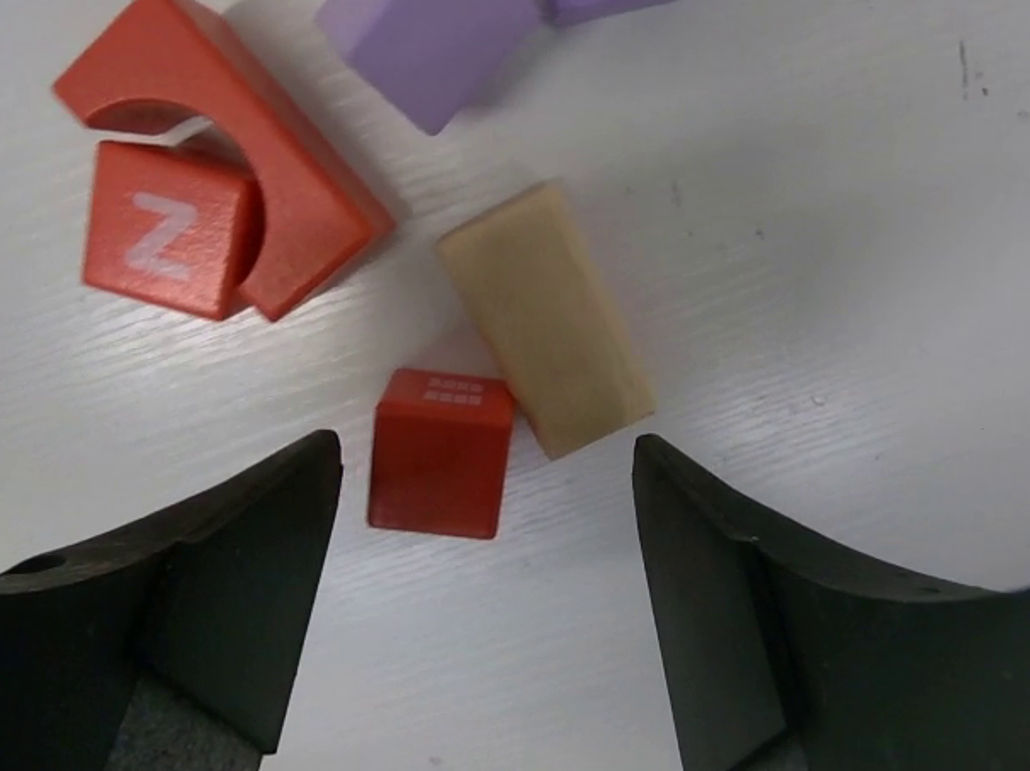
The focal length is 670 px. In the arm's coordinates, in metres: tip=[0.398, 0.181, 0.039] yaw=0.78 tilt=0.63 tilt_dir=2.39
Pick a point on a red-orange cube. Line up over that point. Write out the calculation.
Red-orange cube: at (444, 427)
Going straight down, the gripper lands at: (483, 449)
Error right in the image ~ -0.008 m
Error up in the image ~ 0.006 m
Image right, in the arm's axes = (cos(yaw), sin(yaw)) = (cos(0.78), sin(0.78)) = (0.711, 0.703)
Image up, in the arm's axes = (-sin(yaw), cos(yaw)) = (-0.703, 0.711)
Move = error right * image right + error up * image up = -0.008 * (0.711, 0.703) + 0.006 * (-0.703, 0.711) = (-0.010, -0.001) m
Target = tip + move = (0.398, 0.181) + (-0.010, -0.001) = (0.388, 0.180) m
Distance to move = sqrt((-0.010)**2 + (-0.001)**2) = 0.010 m
Lined up before the move (within 0.02 m)? 0.010 < 0.02, so yes
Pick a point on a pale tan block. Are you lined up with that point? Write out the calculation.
Pale tan block: at (526, 279)
Going straight down, the gripper lands at: (483, 449)
Error right in the image ~ 0.009 m
Error up in the image ~ 0.036 m
Image right, in the arm's axes = (cos(yaw), sin(yaw)) = (cos(0.78), sin(0.78)) = (0.711, 0.703)
Image up, in the arm's axes = (-sin(yaw), cos(yaw)) = (-0.703, 0.711)
Move = error right * image right + error up * image up = 0.009 * (0.711, 0.703) + 0.036 * (-0.703, 0.711) = (-0.019, 0.032) m
Target = tip + move = (0.398, 0.181) + (-0.019, 0.032) = (0.379, 0.213) m
Distance to move = sqrt((-0.019)**2 + 0.032**2) = 0.037 m
Lined up (within 0.02 m)? 0.037 >= 0.02, so no
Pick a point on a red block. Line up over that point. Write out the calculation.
Red block: at (167, 63)
Going straight down, the gripper lands at: (483, 449)
Error right in the image ~ -0.058 m
Error up in the image ~ 0.078 m
Image right, in the arm's axes = (cos(yaw), sin(yaw)) = (cos(0.78), sin(0.78)) = (0.711, 0.703)
Image up, in the arm's axes = (-sin(yaw), cos(yaw)) = (-0.703, 0.711)
Move = error right * image right + error up * image up = -0.058 * (0.711, 0.703) + 0.078 * (-0.703, 0.711) = (-0.096, 0.015) m
Target = tip + move = (0.398, 0.181) + (-0.096, 0.015) = (0.302, 0.196) m
Distance to move = sqrt((-0.096)**2 + 0.015**2) = 0.097 m
Lined up before the move (within 0.02 m)? 0.097 >= 0.02, so no
